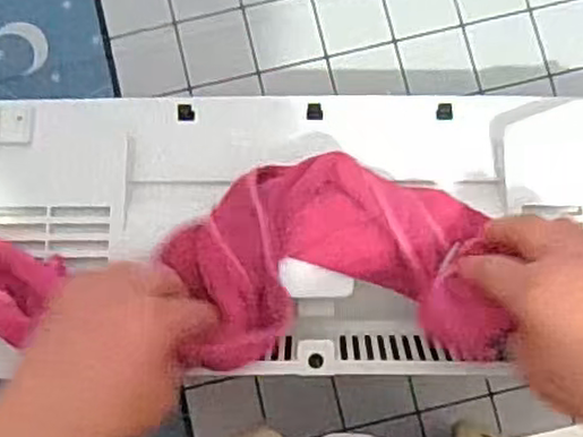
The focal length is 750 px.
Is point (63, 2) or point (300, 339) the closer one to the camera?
point (300, 339)

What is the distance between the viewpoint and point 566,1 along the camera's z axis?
2.040 feet

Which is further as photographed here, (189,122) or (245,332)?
(189,122)

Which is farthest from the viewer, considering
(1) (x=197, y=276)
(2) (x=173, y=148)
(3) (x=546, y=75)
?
(3) (x=546, y=75)

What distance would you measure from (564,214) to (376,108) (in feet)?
0.473

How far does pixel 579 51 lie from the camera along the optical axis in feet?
2.017

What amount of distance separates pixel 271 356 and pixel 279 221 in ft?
0.278

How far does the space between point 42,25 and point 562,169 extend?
432mm

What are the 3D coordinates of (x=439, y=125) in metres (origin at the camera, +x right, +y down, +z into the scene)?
(0.102, -0.064, 0.515)

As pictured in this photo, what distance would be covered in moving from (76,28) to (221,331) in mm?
314

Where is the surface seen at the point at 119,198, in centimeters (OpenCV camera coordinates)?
(-11.1, -1.3, 48.5)

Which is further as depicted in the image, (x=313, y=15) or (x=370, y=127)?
(x=313, y=15)

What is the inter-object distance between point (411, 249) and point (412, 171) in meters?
0.062

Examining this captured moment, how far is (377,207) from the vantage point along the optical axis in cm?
47.4

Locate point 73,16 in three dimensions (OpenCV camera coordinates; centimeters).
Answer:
(-18.3, -16.9, 63.3)

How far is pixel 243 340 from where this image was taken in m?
0.469

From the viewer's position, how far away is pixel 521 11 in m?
0.615

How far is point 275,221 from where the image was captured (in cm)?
47.4

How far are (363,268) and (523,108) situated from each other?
15.5 cm

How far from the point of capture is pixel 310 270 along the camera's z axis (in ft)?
1.564

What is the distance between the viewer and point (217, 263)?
0.467 meters

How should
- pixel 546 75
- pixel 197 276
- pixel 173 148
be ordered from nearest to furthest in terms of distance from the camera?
pixel 197 276
pixel 173 148
pixel 546 75

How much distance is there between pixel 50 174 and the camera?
0.491 metres
